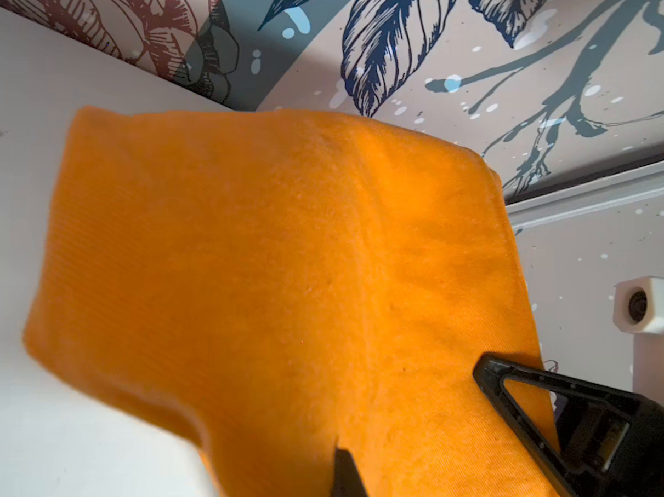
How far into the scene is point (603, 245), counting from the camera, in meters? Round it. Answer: 0.66m
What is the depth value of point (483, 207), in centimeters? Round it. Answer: 24cm
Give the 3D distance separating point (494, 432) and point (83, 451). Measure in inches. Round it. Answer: 10in
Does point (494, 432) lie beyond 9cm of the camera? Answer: Yes
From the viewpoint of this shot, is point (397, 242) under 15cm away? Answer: No
